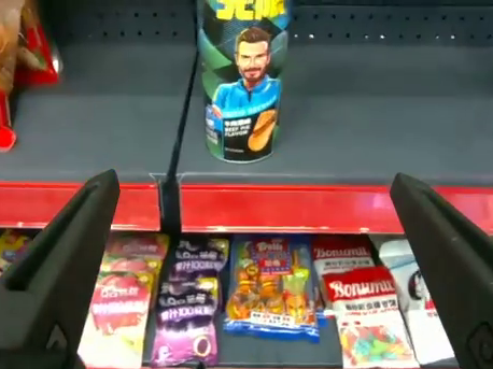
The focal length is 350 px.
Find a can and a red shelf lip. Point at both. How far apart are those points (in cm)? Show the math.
Can: at (242, 25), depth: about 22.2 cm
Red shelf lip: at (19, 204), depth: about 29.1 cm
Offset across the image: about 21.5 cm
Depth offset = 29.1 - 22.2 = 6.9 cm
Total distance = sqrt(offset across the image^2 + depth offset^2) = sqrt(21.5^2 + 6.9^2) = 22.6 cm
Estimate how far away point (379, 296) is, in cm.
61.0
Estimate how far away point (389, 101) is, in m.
0.377
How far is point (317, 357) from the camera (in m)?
0.578
